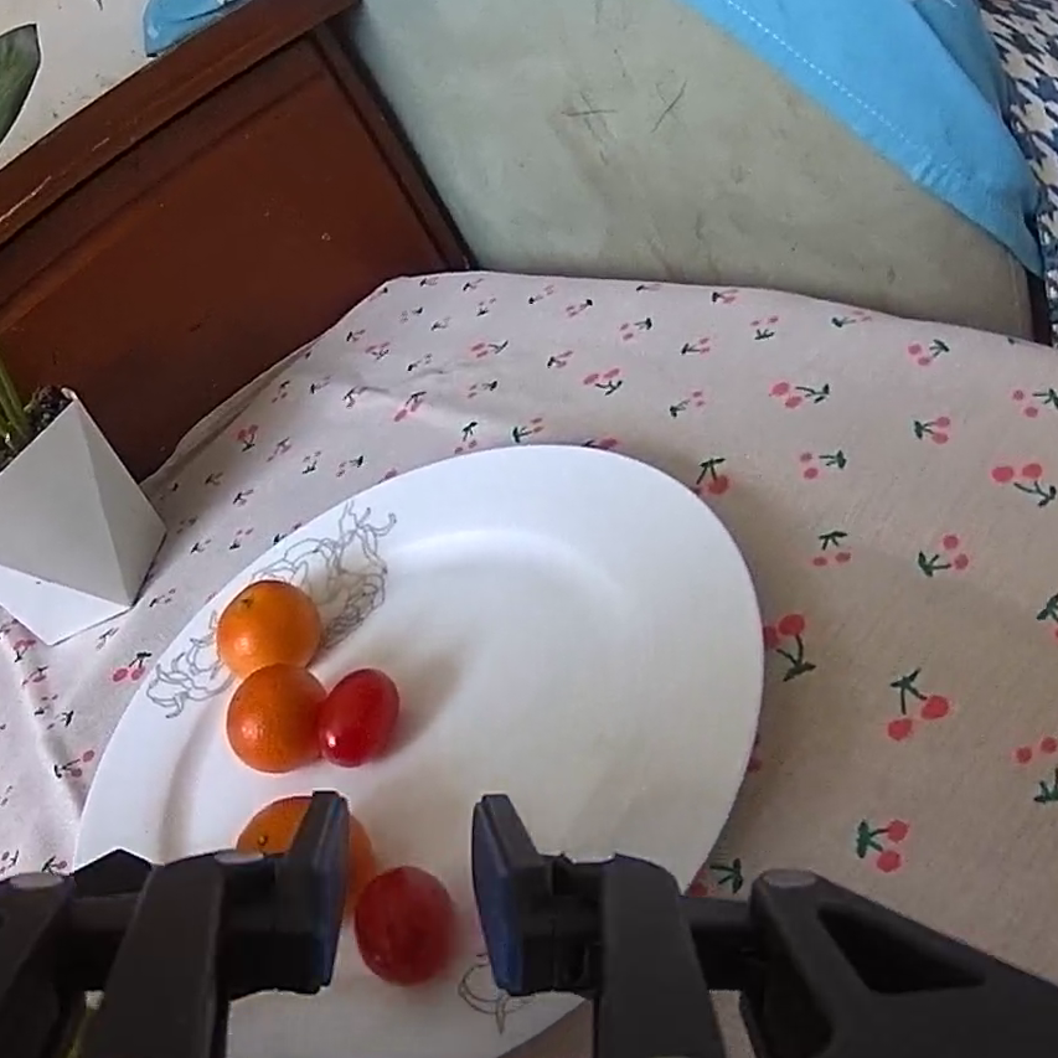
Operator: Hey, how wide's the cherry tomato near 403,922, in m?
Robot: 0.021 m
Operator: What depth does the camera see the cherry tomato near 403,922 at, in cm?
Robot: 18.1 cm
